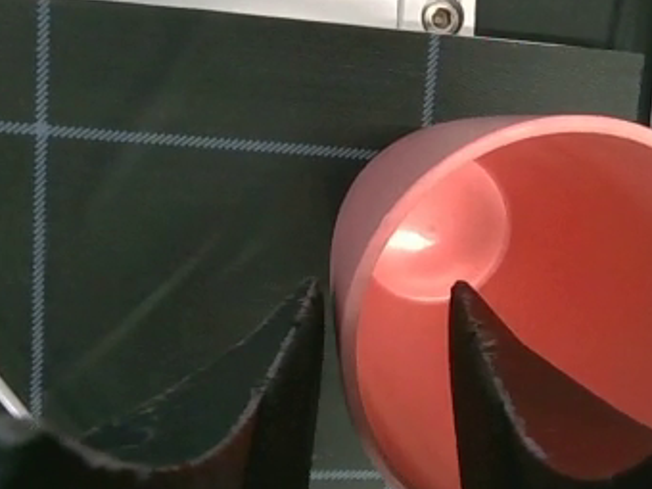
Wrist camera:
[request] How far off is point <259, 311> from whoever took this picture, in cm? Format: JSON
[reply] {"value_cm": 23.3}
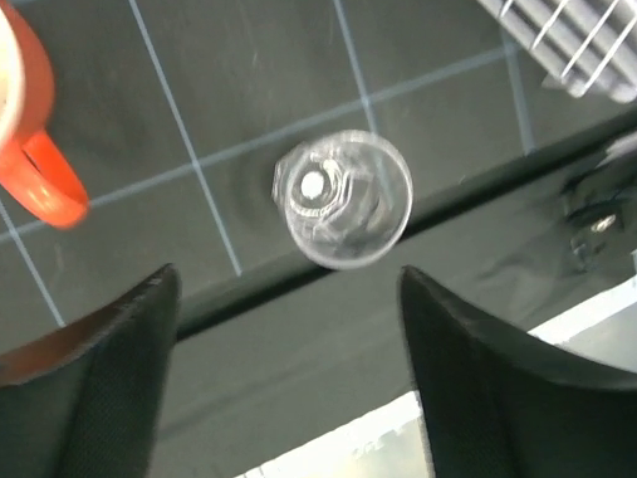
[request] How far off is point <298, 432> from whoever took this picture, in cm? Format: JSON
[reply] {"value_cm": 33.3}
